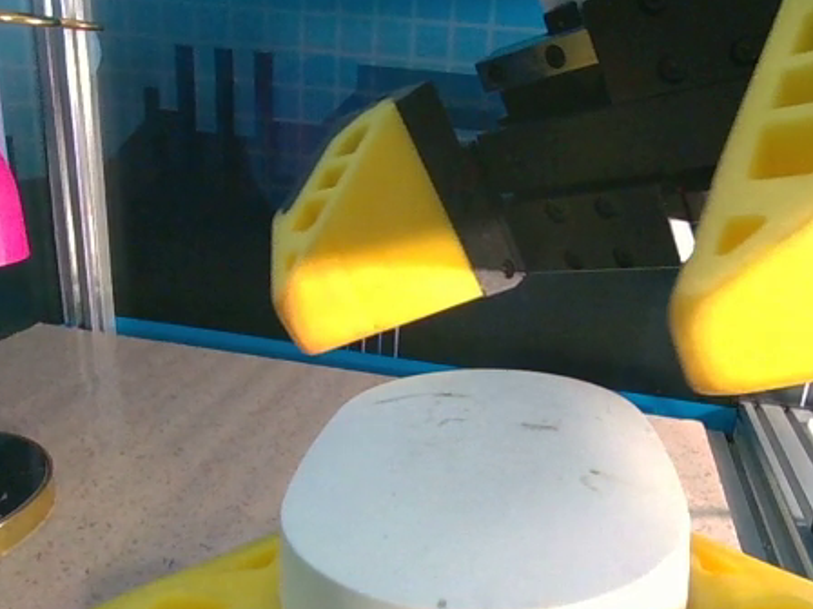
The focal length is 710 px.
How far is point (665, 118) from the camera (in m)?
0.160
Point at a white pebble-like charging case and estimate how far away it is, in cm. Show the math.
Location: (485, 524)
Edge pixels: (282, 560), (688, 560)
Span in pixels = 688 - 282 = 406 px
Real span ~ 3.6 cm
Distance = focal length * real span / span in pixels = 710 * 3.6 / 406 = 6.3 cm
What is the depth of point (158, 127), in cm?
74.6
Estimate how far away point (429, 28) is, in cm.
66.9
